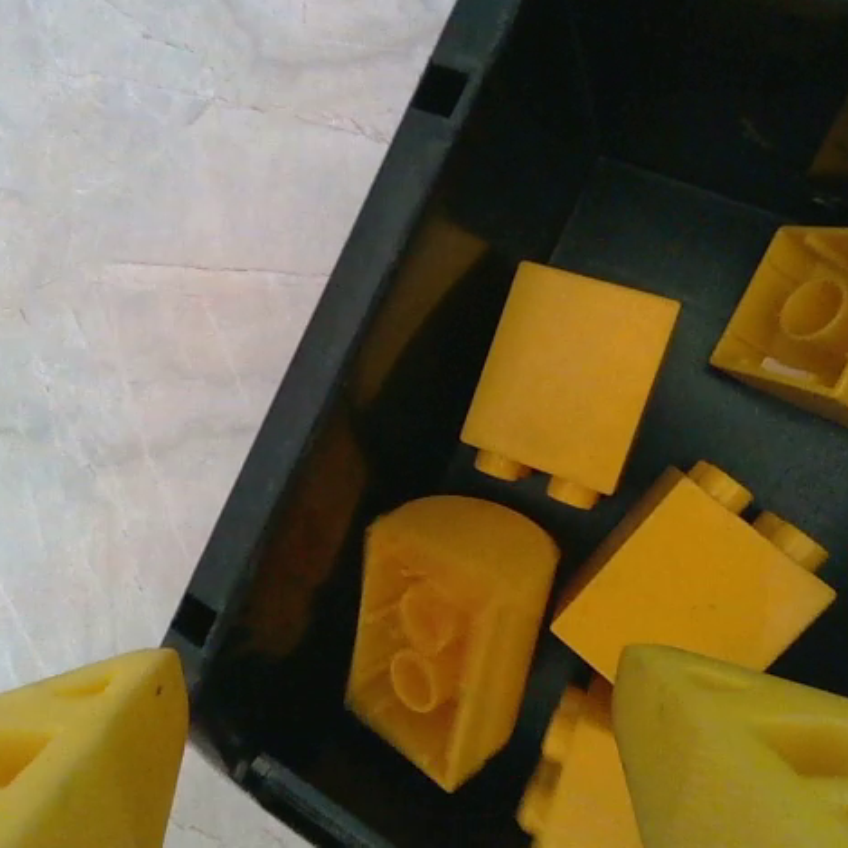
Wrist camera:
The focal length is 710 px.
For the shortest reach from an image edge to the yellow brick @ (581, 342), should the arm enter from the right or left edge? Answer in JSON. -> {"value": "right"}
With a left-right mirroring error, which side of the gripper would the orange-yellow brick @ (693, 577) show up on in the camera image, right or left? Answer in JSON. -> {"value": "left"}
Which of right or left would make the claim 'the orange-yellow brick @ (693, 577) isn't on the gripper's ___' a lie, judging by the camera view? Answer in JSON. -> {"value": "right"}
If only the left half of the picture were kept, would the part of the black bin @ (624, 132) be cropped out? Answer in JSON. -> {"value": "yes"}
